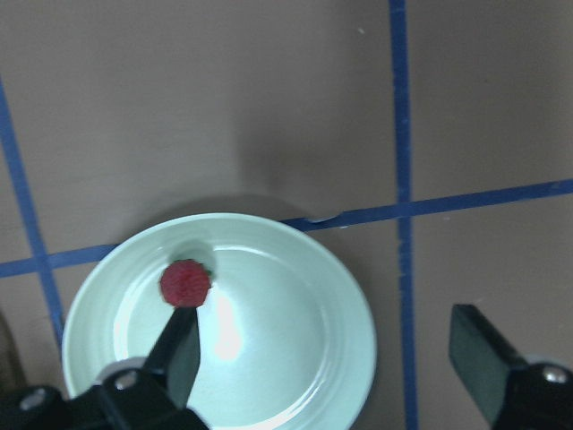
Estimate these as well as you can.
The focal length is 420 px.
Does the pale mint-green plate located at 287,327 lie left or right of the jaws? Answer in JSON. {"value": "left"}
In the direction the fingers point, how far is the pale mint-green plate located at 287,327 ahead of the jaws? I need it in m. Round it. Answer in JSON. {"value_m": 0.11}
